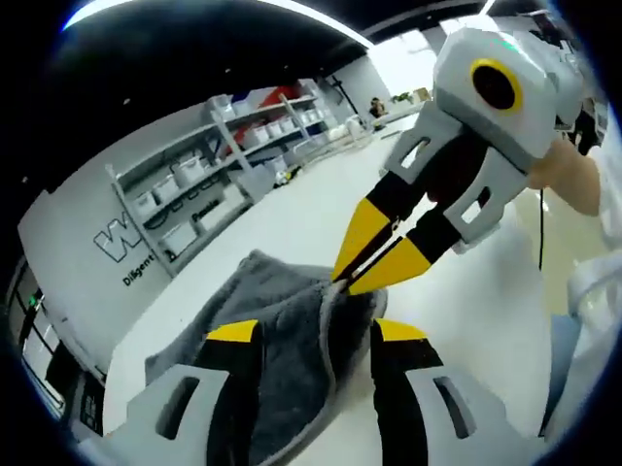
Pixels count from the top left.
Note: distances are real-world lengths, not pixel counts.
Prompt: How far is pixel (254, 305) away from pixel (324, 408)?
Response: About 19.2 centimetres.

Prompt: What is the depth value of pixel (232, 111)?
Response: About 252.4 centimetres.

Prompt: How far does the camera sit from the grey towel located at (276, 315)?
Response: About 22.5 centimetres.

